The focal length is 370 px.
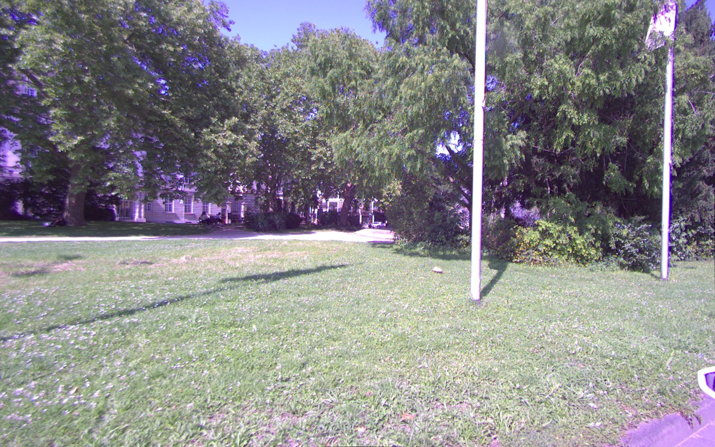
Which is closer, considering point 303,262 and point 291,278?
point 291,278

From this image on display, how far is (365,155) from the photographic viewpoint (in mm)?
11338

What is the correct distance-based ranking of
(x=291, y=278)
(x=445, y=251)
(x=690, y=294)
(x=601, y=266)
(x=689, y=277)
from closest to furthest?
(x=291, y=278)
(x=690, y=294)
(x=689, y=277)
(x=601, y=266)
(x=445, y=251)

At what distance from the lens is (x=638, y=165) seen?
11.3m

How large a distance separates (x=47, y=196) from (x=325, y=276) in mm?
33849

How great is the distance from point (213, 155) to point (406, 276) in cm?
1764

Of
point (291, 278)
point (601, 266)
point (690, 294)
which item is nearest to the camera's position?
point (291, 278)

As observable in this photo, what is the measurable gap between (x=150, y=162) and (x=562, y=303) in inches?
825

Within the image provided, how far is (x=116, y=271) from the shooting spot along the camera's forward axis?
6519mm

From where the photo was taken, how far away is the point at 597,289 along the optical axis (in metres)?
7.49

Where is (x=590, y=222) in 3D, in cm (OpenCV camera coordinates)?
(682, -11, 1087)

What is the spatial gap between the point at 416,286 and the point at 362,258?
4.10 m

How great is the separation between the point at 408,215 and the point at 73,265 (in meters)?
12.1

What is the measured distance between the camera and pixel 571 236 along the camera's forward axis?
11.1 m

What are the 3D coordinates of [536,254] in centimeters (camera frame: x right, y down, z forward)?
(543, 84, 1130)

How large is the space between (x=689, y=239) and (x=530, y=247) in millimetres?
10883

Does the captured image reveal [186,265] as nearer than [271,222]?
Yes

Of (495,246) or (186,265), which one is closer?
(186,265)

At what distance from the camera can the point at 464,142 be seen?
32.0ft

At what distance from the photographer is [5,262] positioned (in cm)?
698

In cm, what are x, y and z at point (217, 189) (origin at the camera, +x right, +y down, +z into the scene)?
(-879, -219, 2251)

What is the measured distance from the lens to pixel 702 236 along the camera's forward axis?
16545mm

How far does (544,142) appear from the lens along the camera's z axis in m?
12.4
